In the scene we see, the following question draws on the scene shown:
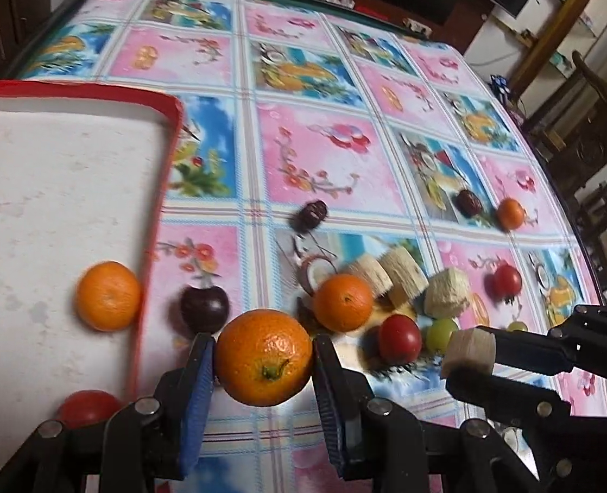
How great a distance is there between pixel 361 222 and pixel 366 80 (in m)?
0.237

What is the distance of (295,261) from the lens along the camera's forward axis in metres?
0.219

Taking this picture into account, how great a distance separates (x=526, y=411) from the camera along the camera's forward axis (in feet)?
0.336

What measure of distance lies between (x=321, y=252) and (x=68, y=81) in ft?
0.922

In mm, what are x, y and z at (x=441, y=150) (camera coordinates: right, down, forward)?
(165, -113, 362)

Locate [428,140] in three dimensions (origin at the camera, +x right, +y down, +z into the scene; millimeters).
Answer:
(148, -124, 361)

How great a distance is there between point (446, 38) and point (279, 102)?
1.868 meters

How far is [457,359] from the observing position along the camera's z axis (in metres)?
0.131

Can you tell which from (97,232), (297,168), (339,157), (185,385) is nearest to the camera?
(185,385)

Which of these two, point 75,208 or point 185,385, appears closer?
point 185,385

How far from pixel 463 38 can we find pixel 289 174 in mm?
2011

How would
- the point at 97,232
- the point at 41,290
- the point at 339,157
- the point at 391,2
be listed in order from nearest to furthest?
1. the point at 41,290
2. the point at 97,232
3. the point at 339,157
4. the point at 391,2

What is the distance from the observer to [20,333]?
0.422 feet

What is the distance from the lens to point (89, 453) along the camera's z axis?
0.182 ft

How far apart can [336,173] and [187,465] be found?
24.6cm

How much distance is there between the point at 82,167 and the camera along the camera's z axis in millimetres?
192

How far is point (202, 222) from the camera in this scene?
211 millimetres

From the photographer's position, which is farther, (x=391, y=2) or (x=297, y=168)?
(x=391, y=2)

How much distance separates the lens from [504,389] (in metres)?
0.113

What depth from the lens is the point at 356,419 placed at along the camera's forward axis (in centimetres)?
7.6

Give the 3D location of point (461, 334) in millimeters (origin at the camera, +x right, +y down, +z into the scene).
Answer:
(74, 40, 140)

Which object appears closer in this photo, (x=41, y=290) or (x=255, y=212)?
(x=41, y=290)

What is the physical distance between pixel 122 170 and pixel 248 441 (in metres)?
0.192
